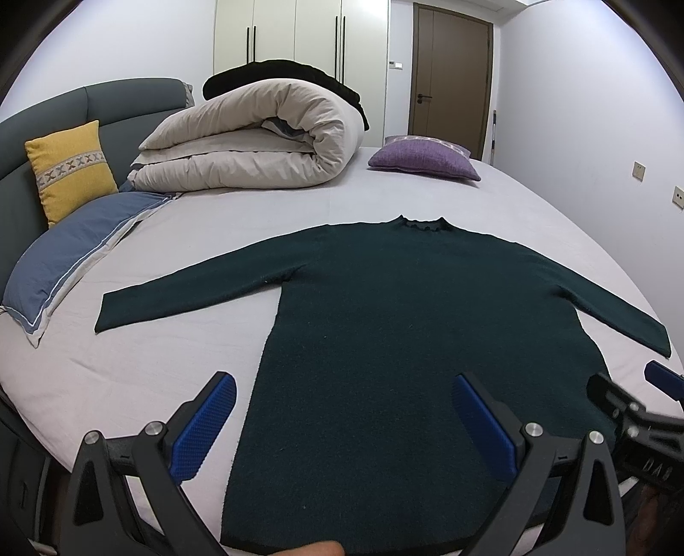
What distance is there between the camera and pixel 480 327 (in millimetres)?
298

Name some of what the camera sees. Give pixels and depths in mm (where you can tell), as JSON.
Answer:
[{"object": "yellow cushion", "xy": [71, 167]}, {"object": "purple cushion", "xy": [423, 158], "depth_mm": 847}, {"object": "bed sheet", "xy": [149, 364], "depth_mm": 273}, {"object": "rolled beige duvet", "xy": [256, 141], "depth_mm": 715}, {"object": "dark green long-sleeved sweater", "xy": [406, 308], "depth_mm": 329}, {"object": "blue pillow", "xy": [72, 252]}]

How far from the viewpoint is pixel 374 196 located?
689mm

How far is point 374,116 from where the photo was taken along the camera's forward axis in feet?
6.74

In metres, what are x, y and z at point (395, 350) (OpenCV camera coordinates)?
(0.057, 0.064, 0.277)

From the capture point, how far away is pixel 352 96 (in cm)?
105.7

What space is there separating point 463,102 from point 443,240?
2852mm

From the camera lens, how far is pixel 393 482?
0.546 feet

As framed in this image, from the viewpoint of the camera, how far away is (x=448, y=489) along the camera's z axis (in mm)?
157

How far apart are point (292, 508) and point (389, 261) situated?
0.36 metres

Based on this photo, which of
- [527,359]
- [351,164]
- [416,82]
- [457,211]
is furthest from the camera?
[416,82]

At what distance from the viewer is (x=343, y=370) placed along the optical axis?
25.6 centimetres

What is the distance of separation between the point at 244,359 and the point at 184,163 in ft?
2.84

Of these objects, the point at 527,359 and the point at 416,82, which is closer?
the point at 527,359

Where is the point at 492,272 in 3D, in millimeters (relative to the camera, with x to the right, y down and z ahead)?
(255, -32, 392)

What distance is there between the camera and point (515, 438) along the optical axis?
62 mm

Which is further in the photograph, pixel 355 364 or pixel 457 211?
pixel 457 211

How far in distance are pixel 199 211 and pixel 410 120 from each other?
2.69 meters
